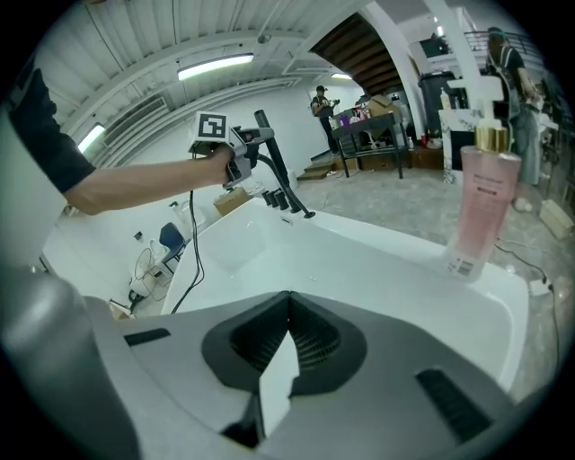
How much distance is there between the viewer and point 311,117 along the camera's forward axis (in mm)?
3217

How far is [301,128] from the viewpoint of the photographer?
319.1 centimetres

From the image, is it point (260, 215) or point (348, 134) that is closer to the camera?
point (260, 215)

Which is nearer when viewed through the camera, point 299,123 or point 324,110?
point 324,110

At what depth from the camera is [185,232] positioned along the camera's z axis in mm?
2548

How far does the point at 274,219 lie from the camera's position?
2.529 feet

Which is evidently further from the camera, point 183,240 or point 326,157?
point 326,157

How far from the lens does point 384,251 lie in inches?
9.47

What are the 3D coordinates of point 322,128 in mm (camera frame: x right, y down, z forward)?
(984, -2990, 3484)

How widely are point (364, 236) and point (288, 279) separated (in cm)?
66.5

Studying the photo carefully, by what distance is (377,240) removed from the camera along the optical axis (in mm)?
265

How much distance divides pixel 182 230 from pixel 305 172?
3278mm

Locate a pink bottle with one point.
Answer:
(482, 202)

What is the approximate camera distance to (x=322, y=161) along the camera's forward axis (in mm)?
3196

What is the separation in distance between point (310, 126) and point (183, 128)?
3168 mm

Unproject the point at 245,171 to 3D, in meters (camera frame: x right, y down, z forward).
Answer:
(-0.094, -0.124, 0.274)

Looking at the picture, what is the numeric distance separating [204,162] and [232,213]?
968mm

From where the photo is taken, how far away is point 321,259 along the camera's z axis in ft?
1.663
